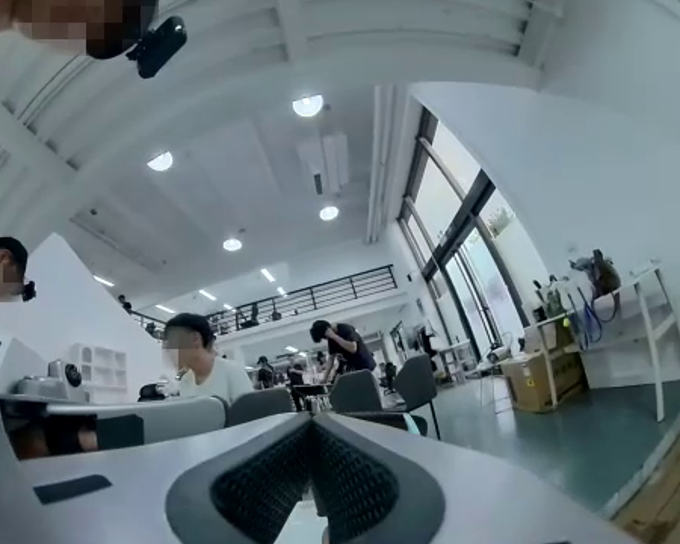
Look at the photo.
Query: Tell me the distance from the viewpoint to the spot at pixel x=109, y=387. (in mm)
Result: The camera is 2314 mm from the spot at pixel x=109, y=387.
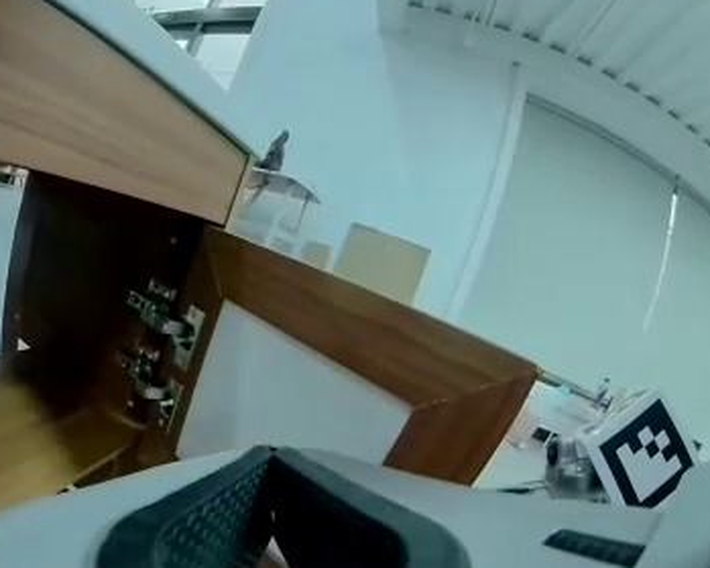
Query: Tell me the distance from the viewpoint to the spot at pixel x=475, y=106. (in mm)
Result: The camera is 2217 mm from the spot at pixel x=475, y=106.
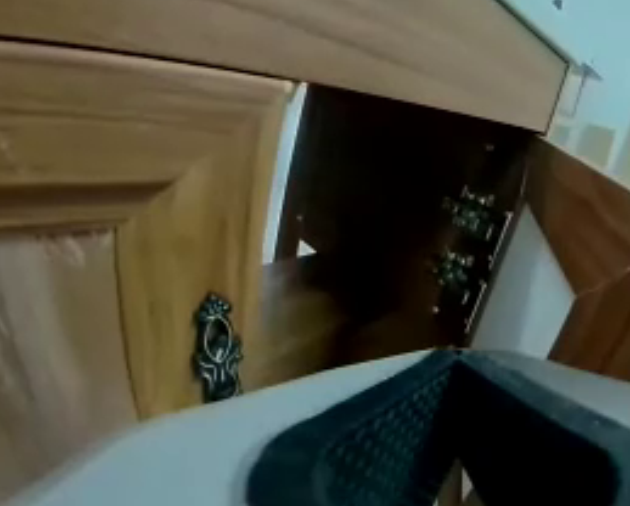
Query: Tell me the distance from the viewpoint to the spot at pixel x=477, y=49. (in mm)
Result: The camera is 171 mm from the spot at pixel x=477, y=49.
